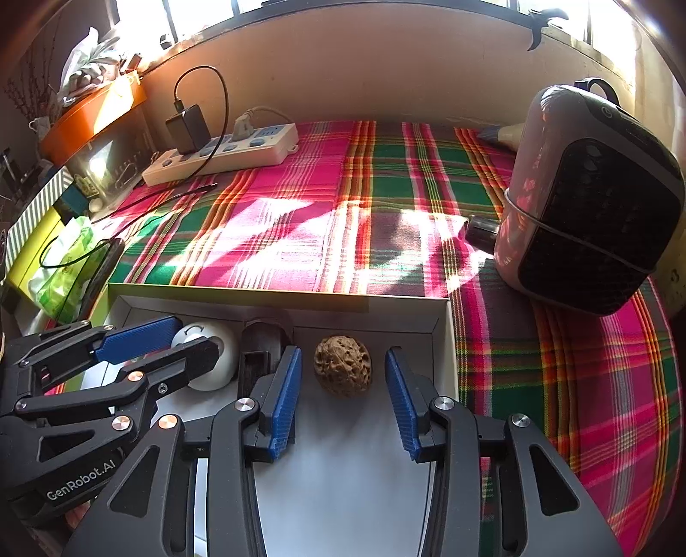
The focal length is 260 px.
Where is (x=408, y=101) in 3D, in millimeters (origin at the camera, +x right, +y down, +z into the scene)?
(98, -272, 307)

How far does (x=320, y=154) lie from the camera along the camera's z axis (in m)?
0.277

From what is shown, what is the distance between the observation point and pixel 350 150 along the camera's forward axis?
10.85 inches

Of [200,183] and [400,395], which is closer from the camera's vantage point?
[400,395]

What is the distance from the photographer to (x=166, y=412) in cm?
12.4

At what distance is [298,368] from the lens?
106 mm

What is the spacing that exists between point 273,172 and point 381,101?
0.677 ft

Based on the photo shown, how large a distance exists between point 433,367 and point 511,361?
50 mm

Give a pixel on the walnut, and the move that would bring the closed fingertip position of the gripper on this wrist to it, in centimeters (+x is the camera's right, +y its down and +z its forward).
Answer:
(342, 365), offset (-0.1, -0.4, -2.2)

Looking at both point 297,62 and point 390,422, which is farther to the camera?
point 297,62

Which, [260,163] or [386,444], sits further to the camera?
[260,163]

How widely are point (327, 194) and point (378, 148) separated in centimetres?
10.7

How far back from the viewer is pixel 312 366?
135mm

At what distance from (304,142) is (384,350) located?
0.286 metres

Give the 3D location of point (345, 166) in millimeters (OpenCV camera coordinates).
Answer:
(5, -125, 253)

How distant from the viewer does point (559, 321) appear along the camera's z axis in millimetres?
130

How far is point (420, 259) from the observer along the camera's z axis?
0.565 feet

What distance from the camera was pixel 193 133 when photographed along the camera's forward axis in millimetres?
273

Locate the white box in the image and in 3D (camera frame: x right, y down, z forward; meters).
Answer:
(275, 309), at (-0.034, 0.012, 0.134)
